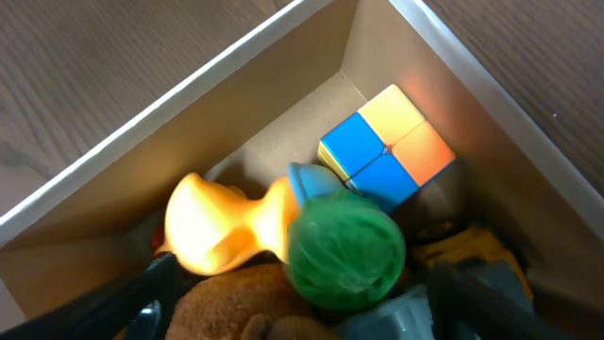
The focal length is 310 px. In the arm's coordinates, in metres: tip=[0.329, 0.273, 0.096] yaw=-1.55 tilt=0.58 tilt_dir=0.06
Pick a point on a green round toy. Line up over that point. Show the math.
Green round toy: at (346, 244)
Where the gripper would land: (301, 265)
Offset right in the picture ≈ 0.018 m
Offset up in the picture ≈ 0.010 m
Picture right, in the arm's axes = (cos(yaw), sin(yaw)) = (cos(-1.55), sin(-1.55)) = (0.021, -1.000)
Picture up, in the arm's axes = (-sin(yaw), cos(yaw)) = (1.000, 0.021)
Move = offset right * picture right + offset up * picture up = 0.018 * (0.021, -1.000) + 0.010 * (1.000, 0.021) = (0.010, -0.018) m
New position = tip + move = (0.329, 0.273) + (0.010, -0.018) = (0.339, 0.255) m
Distance to move = sqrt(0.010^2 + (-0.018)^2) = 0.021 m
Lined up to begin with (within 0.02 m)? 0.021 >= 0.02, so no
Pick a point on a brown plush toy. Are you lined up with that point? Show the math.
Brown plush toy: at (243, 305)
Where the gripper would land: (301, 265)
Offset right in the picture ≈ -0.024 m
Offset up in the picture ≈ -0.017 m
Picture right, in the arm's axes = (cos(yaw), sin(yaw)) = (cos(-1.55), sin(-1.55)) = (0.021, -1.000)
Picture up, in the arm's axes = (-sin(yaw), cos(yaw)) = (1.000, 0.021)
Move = offset right * picture right + offset up * picture up = -0.024 * (0.021, -1.000) + (-0.017) * (1.000, 0.021) = (-0.018, 0.024) m
New position = tip + move = (0.329, 0.273) + (-0.018, 0.024) = (0.311, 0.297) m
Distance to move = sqrt((-0.018)^2 + 0.024^2) = 0.030 m
Lined up (within 0.02 m)? 0.030 >= 0.02, so no
